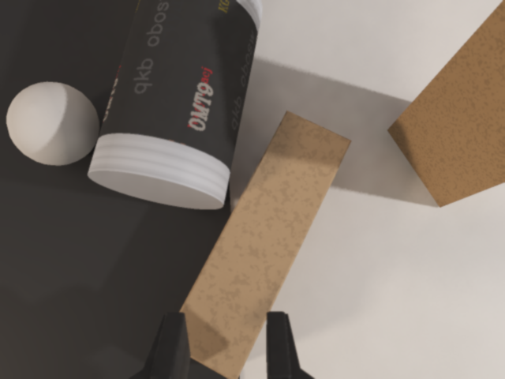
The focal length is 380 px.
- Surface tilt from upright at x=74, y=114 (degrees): 40 deg
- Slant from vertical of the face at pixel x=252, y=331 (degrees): 89 deg
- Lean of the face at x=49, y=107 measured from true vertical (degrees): 68 deg
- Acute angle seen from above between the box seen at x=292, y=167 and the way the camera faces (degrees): 28 deg
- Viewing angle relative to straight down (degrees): 14 deg
